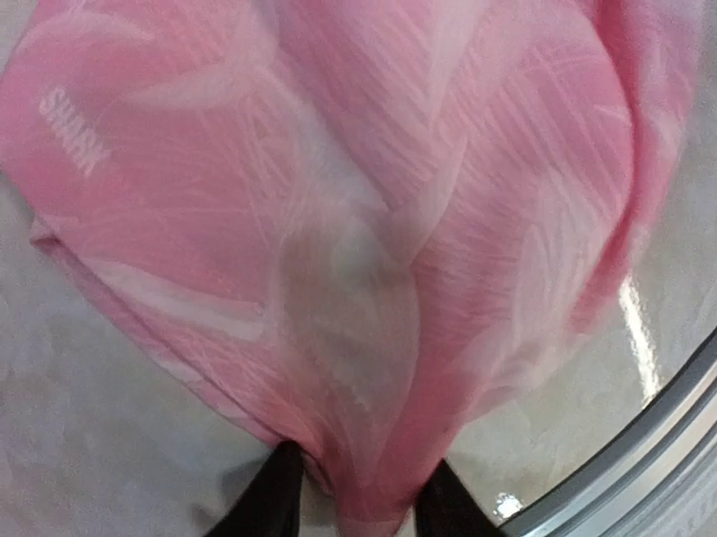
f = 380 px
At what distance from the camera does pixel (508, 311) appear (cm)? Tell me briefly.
I'd say 8.9cm.
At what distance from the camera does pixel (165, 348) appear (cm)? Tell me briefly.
I'd say 8.5cm.
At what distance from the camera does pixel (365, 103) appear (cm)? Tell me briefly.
I'd say 8.2cm.
